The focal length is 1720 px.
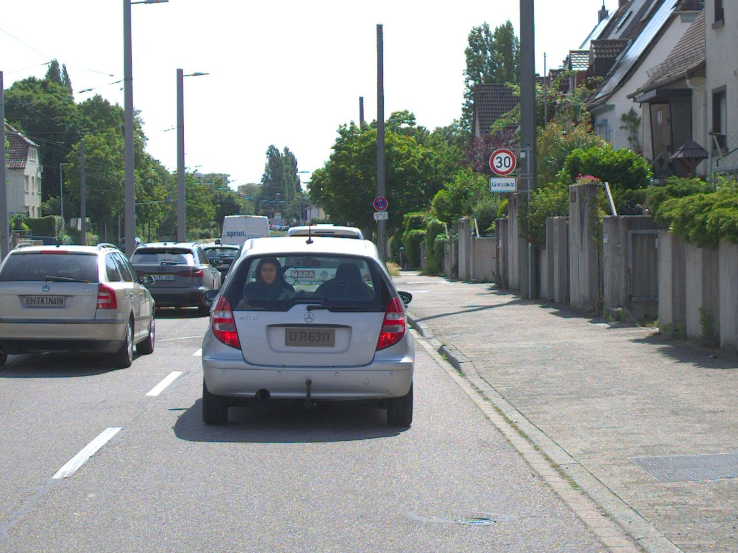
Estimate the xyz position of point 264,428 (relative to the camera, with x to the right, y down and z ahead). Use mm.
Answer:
(-853, 1235, 14019)

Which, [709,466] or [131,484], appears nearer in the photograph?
[131,484]

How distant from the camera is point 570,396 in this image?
55.6 feet

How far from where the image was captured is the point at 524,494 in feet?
35.1

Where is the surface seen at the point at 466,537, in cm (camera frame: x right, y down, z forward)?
(51, 135, 895)

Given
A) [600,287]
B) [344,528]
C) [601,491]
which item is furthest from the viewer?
[600,287]

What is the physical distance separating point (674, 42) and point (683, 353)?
3572cm

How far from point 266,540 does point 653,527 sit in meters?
2.11

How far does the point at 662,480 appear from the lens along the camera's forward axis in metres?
11.1

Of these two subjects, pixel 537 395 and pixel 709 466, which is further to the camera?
pixel 537 395

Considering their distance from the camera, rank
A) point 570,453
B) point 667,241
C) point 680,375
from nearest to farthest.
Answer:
point 570,453
point 680,375
point 667,241

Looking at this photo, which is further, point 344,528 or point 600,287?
point 600,287

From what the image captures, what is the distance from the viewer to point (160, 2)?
51.5 metres

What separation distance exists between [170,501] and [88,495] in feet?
2.01

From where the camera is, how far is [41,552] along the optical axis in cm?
858

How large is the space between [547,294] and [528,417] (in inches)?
928

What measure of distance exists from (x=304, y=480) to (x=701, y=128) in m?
34.1

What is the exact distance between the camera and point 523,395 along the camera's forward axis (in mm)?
17256

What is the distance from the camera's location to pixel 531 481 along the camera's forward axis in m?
11.1

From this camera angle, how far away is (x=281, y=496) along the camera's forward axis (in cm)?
1036

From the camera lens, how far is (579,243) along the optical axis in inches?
1414

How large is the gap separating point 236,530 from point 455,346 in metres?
14.8

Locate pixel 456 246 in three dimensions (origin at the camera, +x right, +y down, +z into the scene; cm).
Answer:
(349, -121, 6908)
